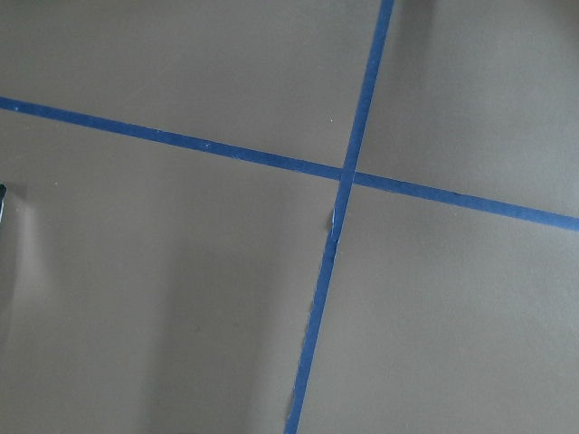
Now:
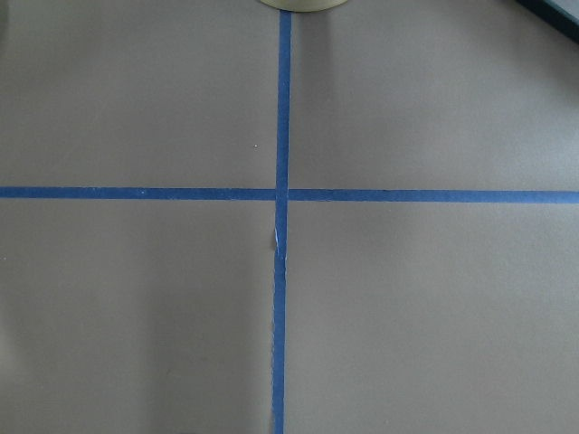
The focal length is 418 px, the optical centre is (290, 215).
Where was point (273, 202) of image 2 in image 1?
[337, 182]
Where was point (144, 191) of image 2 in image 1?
[208, 144]
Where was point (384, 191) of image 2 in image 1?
[455, 194]
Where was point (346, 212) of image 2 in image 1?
[411, 207]
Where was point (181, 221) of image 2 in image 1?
[240, 182]
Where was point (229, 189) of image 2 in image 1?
[295, 159]
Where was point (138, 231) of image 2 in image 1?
[195, 183]
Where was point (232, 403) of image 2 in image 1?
[255, 374]
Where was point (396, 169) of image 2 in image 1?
[472, 174]
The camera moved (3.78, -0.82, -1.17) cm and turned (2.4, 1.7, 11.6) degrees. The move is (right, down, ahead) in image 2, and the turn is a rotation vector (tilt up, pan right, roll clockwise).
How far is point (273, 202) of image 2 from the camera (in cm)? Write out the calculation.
Same point in image 1: (337, 182)
Lens distortion: small
Corrected for the turn = (337, 182) rotated by (-2.4, -1.7, -11.6) degrees = (319, 192)
Shift in x = 319 - 273 = 46 px
Pixels from centre = 319 - 290 = 29 px
Depth = (focal length · move right - pixels from centre · move ahead) / shift = (418 · 3.78 - 29 · (-1.17)) / 46 = (1580.04 - (-33.93)) / 46 = 1613.97 / 46 = 35.1 cm
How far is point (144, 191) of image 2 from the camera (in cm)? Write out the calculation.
Same point in image 1: (208, 144)
Lens distortion: small
Corrected for the turn = (208, 144) rotated by (-2.4, -1.7, -11.6) degrees = (185, 181)
Shift in x = 185 - 144 = 41 px
Pixels from centre = 185 - 290 = -105 px
Depth = (focal length · move right - pixels from centre · move ahead) / shift = (418 · 3.78 - (-105) · (-1.17)) / 41 = (1580.04 - 122.85) / 41 = 1457.19 / 41 = 35.5 cm
